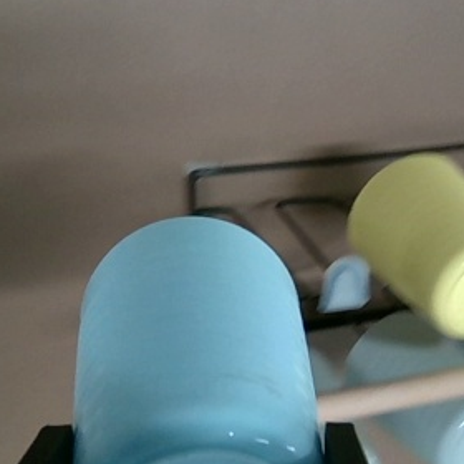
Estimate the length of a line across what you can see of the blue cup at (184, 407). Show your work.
Physical span ≈ 5.6 cm
Edges: (75, 407), (315, 407)
Span in the image = 315 − 75 = 240 px
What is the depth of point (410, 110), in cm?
44.8
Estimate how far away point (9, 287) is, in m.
0.414
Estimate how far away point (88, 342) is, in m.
0.165
